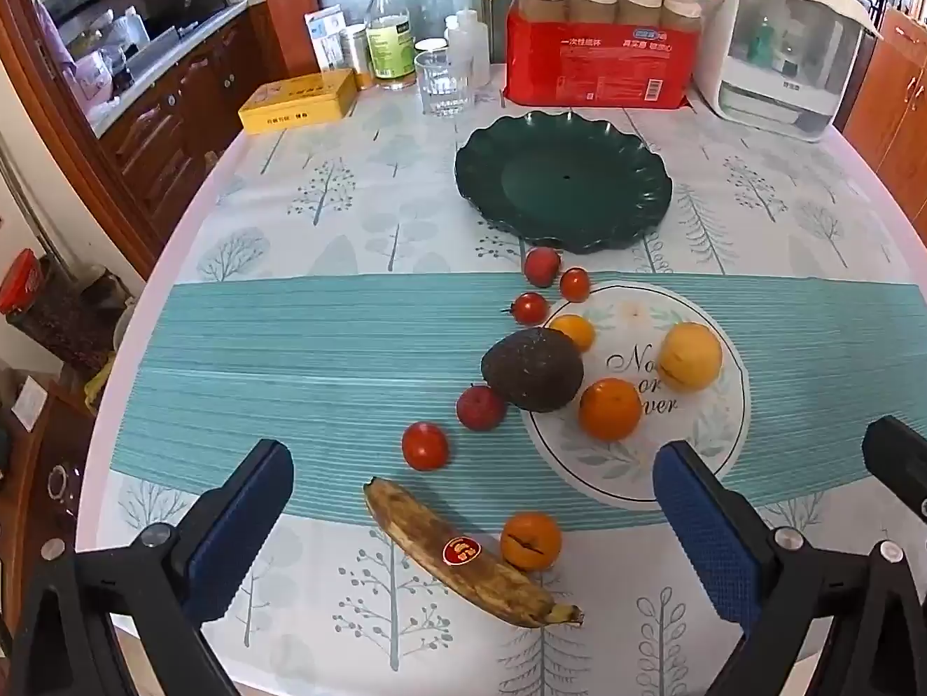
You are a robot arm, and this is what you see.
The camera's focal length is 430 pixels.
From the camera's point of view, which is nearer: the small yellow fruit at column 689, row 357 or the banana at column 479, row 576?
the banana
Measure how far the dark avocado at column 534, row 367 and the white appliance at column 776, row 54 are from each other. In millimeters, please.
629mm
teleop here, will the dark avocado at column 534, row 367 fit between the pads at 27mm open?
nope
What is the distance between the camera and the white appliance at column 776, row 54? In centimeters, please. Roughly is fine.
43cm
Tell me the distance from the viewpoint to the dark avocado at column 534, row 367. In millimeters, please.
285mm
